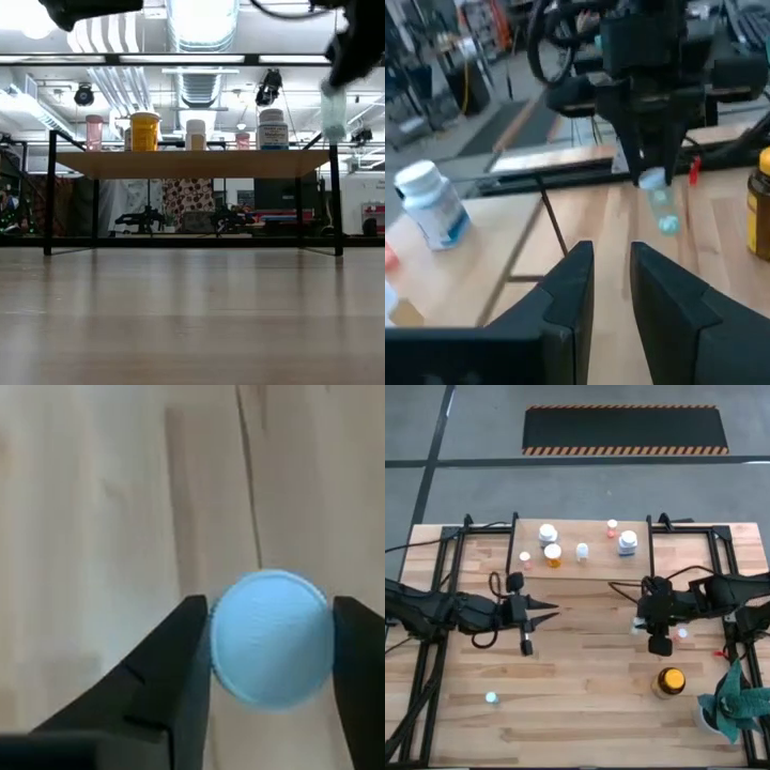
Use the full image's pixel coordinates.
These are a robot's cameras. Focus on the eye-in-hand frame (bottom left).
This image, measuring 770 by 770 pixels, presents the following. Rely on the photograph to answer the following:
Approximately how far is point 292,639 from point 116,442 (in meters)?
0.228

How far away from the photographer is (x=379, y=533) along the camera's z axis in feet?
0.944

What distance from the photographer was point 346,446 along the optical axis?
0.298 meters

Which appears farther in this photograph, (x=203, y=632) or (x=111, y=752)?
(x=203, y=632)

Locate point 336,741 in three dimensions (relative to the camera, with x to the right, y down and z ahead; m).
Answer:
(0.074, 0.083, 0.270)

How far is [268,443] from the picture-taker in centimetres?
30.0

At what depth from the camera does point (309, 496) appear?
29.3 cm

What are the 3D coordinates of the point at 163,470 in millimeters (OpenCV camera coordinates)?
(-16, -61, 299)

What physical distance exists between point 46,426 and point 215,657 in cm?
24.4

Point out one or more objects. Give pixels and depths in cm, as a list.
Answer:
- small pale-blue-capped vial (270, 637): 10.2 cm

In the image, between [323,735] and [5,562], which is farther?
[5,562]

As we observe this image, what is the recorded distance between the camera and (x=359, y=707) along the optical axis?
8.9 centimetres

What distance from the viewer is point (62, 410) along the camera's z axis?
1.009ft

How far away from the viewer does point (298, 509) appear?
0.958 ft

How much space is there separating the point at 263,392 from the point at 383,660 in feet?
0.848

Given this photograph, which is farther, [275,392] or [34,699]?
[275,392]

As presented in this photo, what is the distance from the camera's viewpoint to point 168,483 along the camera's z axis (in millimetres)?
297

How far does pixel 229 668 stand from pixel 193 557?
0.624ft
